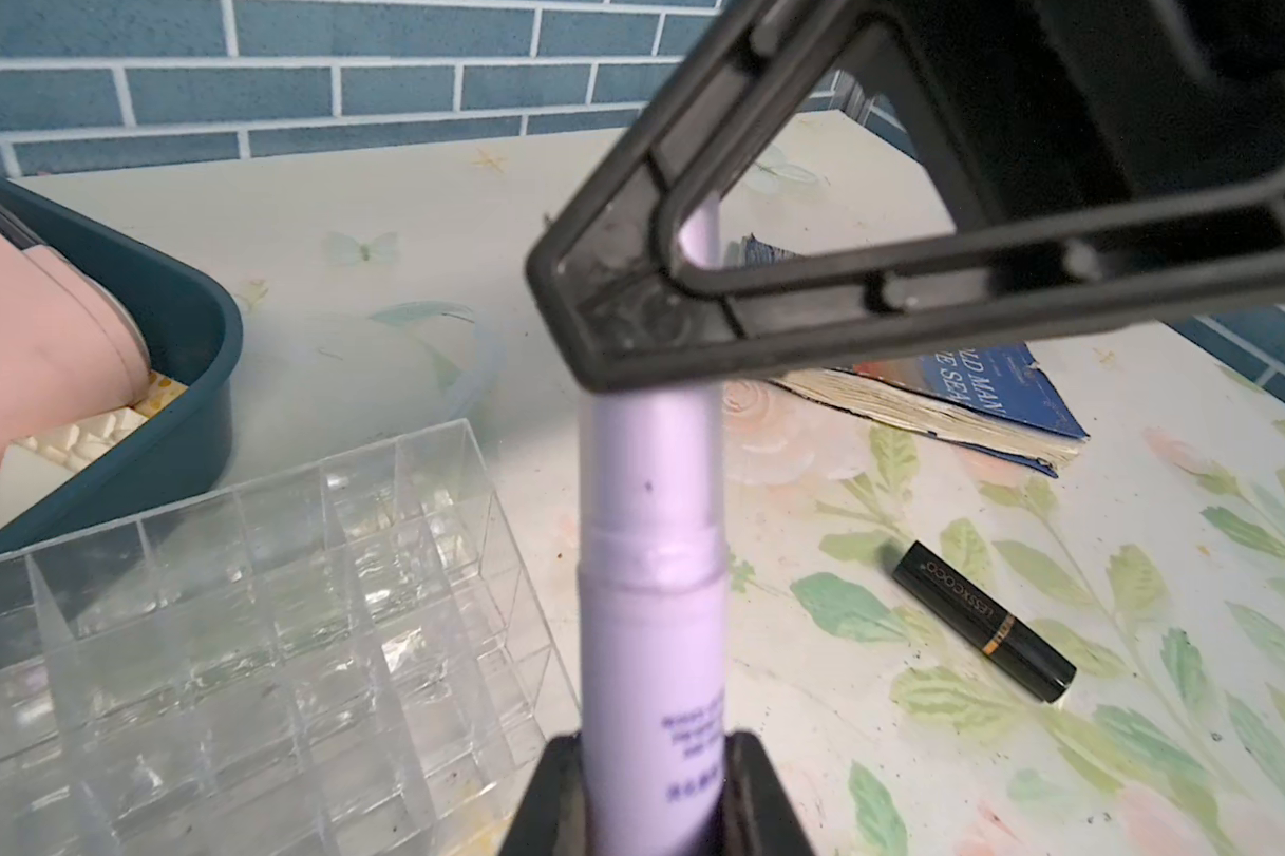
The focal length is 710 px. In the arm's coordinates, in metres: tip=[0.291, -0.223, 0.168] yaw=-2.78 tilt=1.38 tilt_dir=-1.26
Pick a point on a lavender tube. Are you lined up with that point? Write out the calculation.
Lavender tube: at (672, 721)
Going straight down, the gripper lands: below the image
Error right in the image ≈ -0.006 m
Error up in the image ≈ -0.012 m (as if seen from straight overhead; perspective puts the point's pixel above the landing spot)
Image right, in the arm's axes = (cos(yaw), sin(yaw)) = (cos(-2.78), sin(-2.78)) = (-0.935, -0.354)
Image up, in the arm's axes = (-sin(yaw), cos(yaw)) = (0.354, -0.935)
Move = error right × image right + error up × image up = -0.006 × (-0.935, -0.354) + (-0.012) × (0.354, -0.935) = (0.001, 0.013) m
Target = tip + move = (0.291, -0.223) + (0.001, 0.013) = (0.292, -0.210) m
Distance to move = √(0.001² + 0.013²) = 0.013 m
Lined up (within 0.02 m)? 0.013 < 0.02, so yes
